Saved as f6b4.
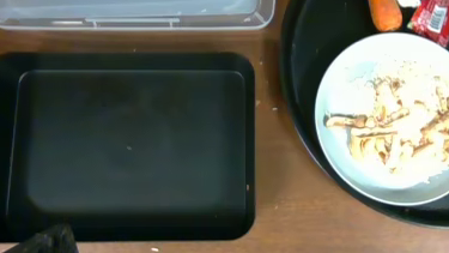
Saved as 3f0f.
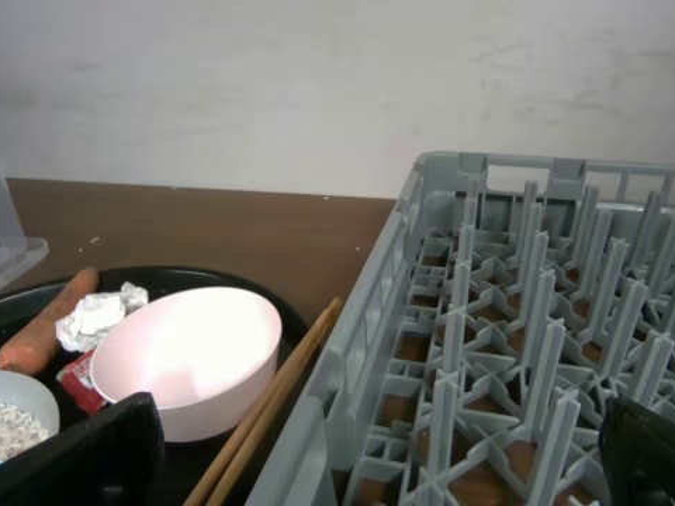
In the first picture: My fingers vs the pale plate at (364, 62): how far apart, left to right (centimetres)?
10.4 cm right.

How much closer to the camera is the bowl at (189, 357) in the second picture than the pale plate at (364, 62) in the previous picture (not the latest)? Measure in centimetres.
8.9 cm.

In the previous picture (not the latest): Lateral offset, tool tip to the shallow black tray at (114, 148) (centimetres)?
16.8 cm left.

